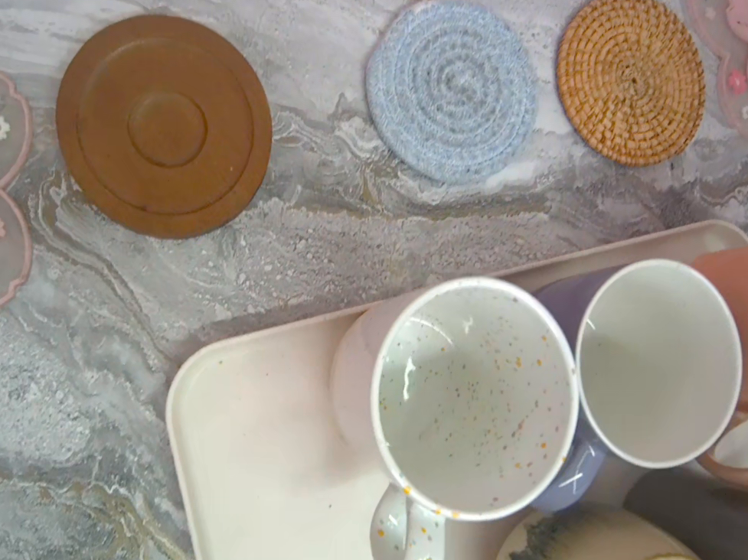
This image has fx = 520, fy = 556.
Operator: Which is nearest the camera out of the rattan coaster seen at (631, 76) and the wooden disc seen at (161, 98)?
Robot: the wooden disc
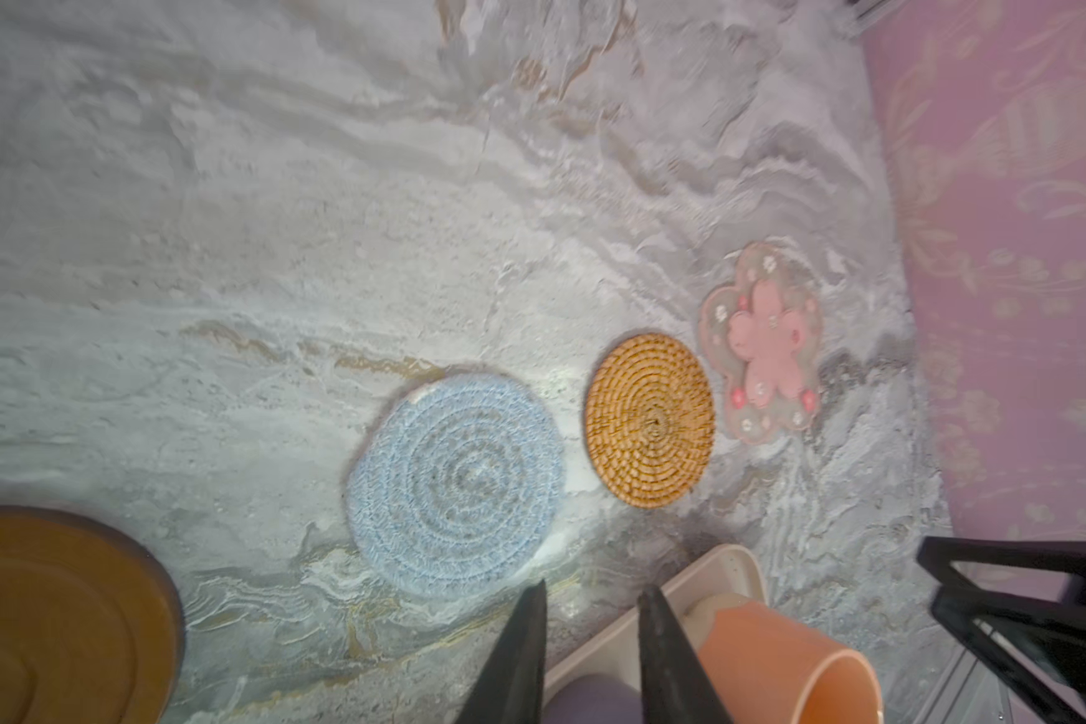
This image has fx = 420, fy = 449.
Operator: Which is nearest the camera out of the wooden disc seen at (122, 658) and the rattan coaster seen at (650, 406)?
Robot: the wooden disc
